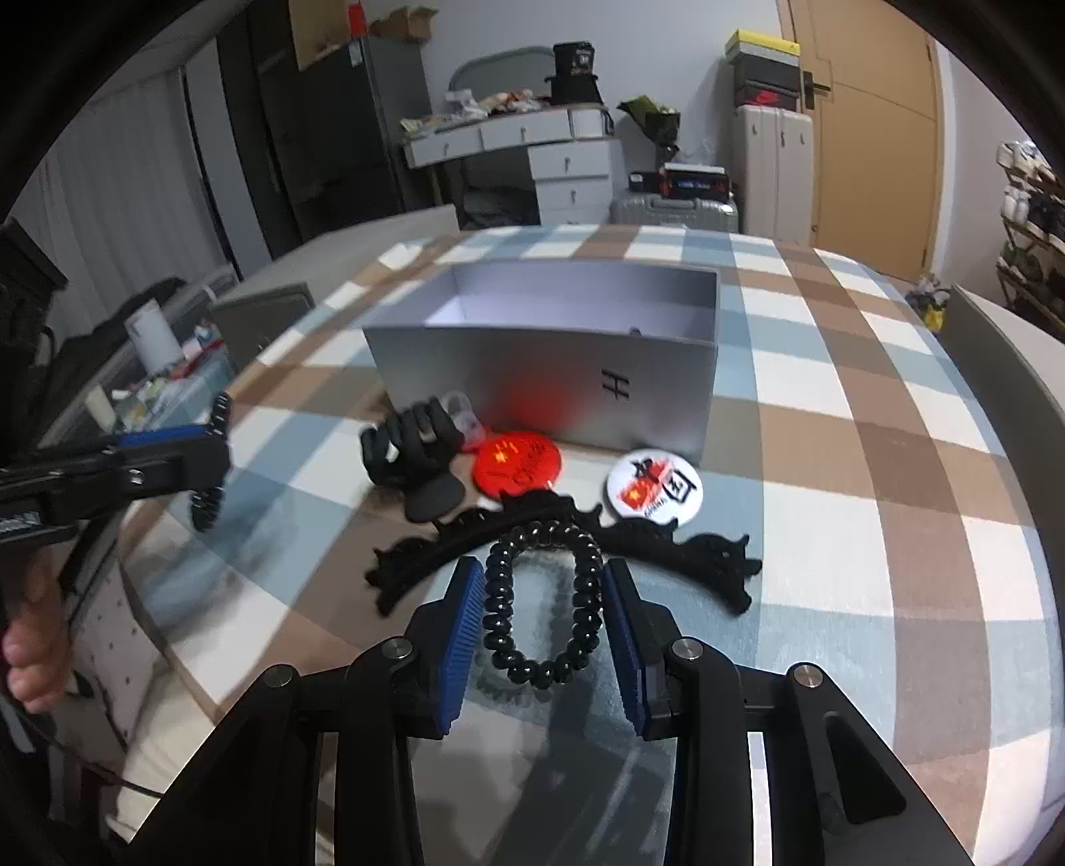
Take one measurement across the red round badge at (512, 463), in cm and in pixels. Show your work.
Physical size: about 4.2 cm
Opposite edges: (472, 472), (559, 453)
Size in pixels = sqrt((559 - 472)^2 + (472 - 453)^2) = 89 px
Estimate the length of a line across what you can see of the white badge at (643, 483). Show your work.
Physical size: about 4.3 cm
Opposite edges: (608, 477), (702, 495)
Size in pixels = sqrt((702 - 608)^2 + (495 - 477)^2) = 96 px
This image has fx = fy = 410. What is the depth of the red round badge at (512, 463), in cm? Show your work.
Distance from the camera = focal length * physical size / size in pixels = 410 * 4.2 / 89 = 19.3 cm
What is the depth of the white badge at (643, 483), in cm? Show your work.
Distance from the camera = focal length * physical size / size in pixels = 410 * 4.3 / 96 = 18.4 cm
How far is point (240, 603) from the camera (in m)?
0.157
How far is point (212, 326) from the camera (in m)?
0.897
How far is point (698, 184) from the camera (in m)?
1.098
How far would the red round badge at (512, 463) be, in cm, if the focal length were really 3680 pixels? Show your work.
Distance from the camera = focal length * physical size / size in pixels = 3680 * 4.2 / 89 = 173.7 cm
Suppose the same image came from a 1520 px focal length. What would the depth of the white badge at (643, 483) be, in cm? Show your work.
Distance from the camera = focal length * physical size / size in pixels = 1520 * 4.3 / 96 = 68.1 cm
